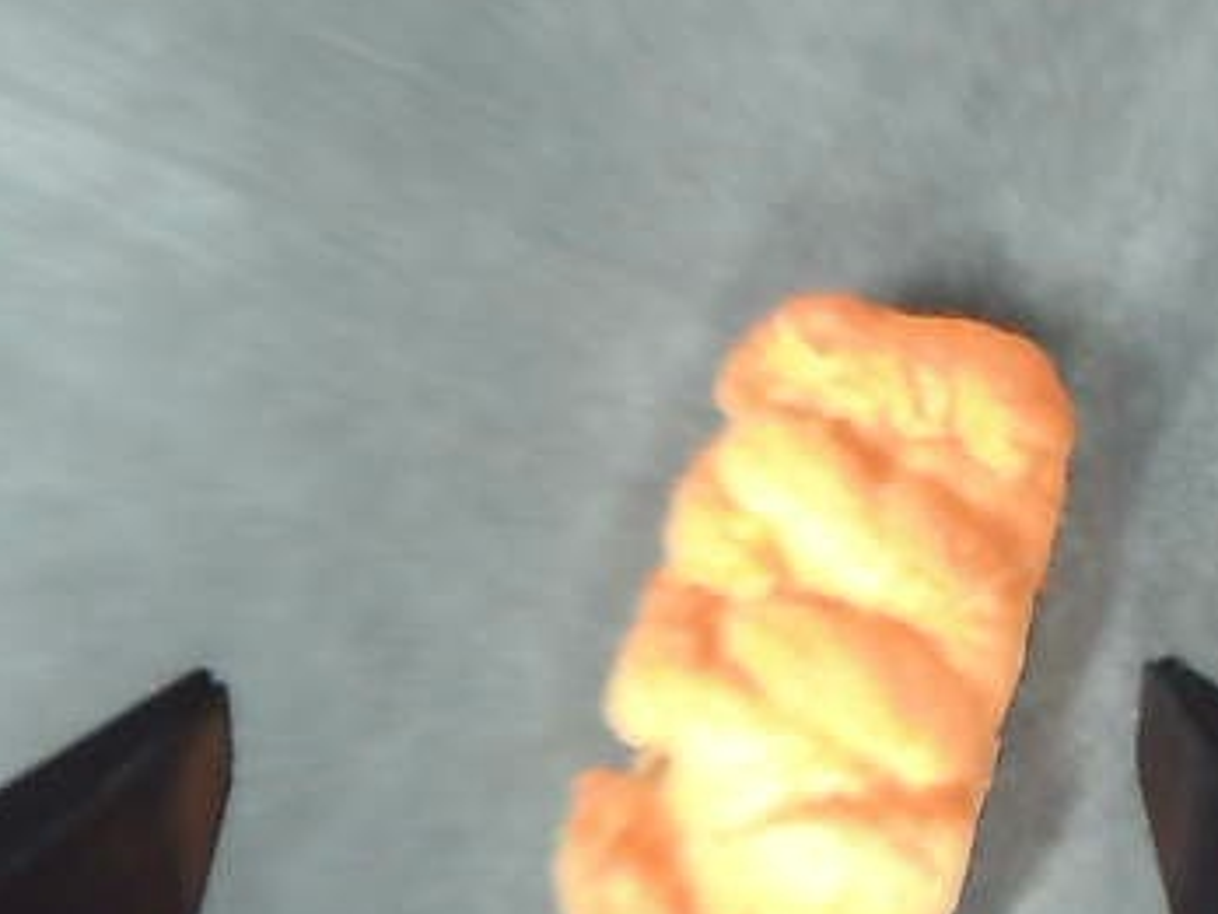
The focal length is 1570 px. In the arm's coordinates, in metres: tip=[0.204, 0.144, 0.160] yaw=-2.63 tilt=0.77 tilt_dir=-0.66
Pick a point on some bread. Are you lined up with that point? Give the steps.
Bread: pixel (824, 660)
Where the gripper would land, going straight down: (956, 791)
Gap right in the picture: about -0.016 m
Gap up in the picture: about 0.017 m
Picture right, in the arm's axes = (cos(yaw), sin(yaw)) = (cos(-2.63), sin(-2.63)) = (-0.872, -0.490)
Picture up, in the arm's axes = (-sin(yaw), cos(yaw)) = (0.490, -0.872)
Move = gap right * picture right + gap up * picture up = -0.016 * (-0.872, -0.490) + 0.017 * (0.490, -0.872) = (0.022, -0.007) m
New position = tip + move = (0.204, 0.144) + (0.022, -0.007) = (0.226, 0.137) m
Length of the move = sqrt(0.022^2 + (-0.007)^2) = 0.023 m
Lined up (within 0.02 m)? 0.023 >= 0.02, so no
